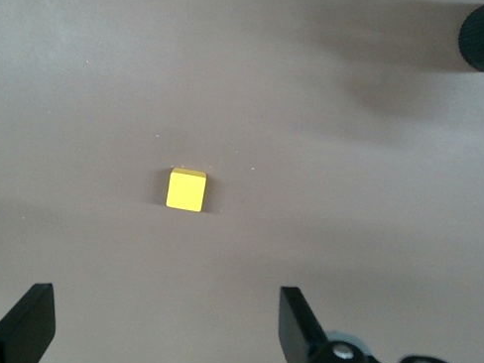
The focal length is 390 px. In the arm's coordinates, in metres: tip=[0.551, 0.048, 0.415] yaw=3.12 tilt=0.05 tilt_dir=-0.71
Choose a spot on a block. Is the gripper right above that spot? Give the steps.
Block: pixel (185, 189)
Going straight down, the gripper lands at: (195, 175)
Error right in the picture: about -0.014 m
Error up in the picture: about -0.018 m
Picture right, in the arm's axes = (cos(yaw), sin(yaw)) = (cos(3.12), sin(3.12)) = (-1.000, 0.022)
Picture up, in the arm's axes = (-sin(yaw), cos(yaw)) = (-0.022, -1.000)
Move = error right * picture right + error up * picture up = -0.014 * (-1.000, 0.022) + (-0.018) * (-0.022, -1.000) = (0.014, 0.018) m
Target = tip + move = (0.551, 0.048) + (0.014, 0.018) = (0.565, 0.066) m
Length of the move = sqrt(0.014^2 + 0.018^2) = 0.023 m
Lined up (within 0.02 m)? 0.023 >= 0.02, so no
